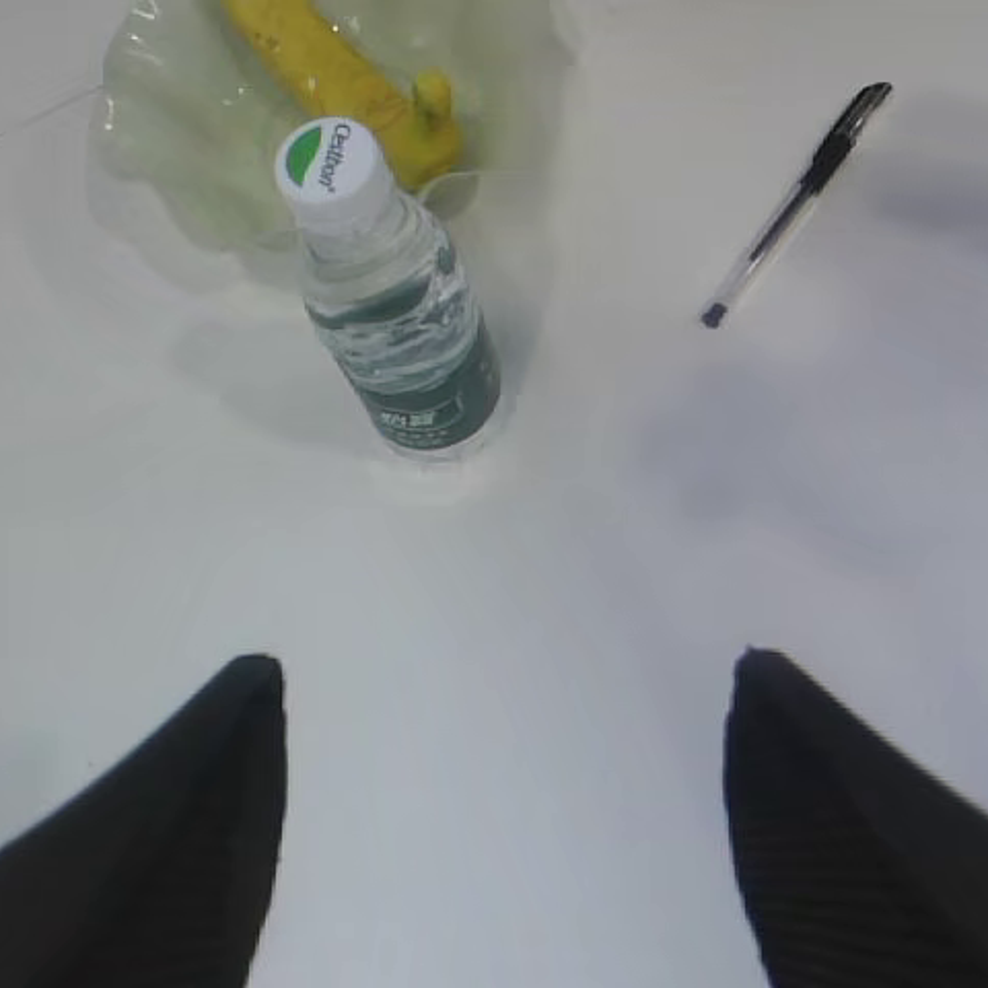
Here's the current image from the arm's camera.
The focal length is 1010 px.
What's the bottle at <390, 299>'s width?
53 millimeters wide.

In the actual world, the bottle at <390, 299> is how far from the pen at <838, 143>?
Straight line: 260 millimeters.

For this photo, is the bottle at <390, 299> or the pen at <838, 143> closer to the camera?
The bottle.

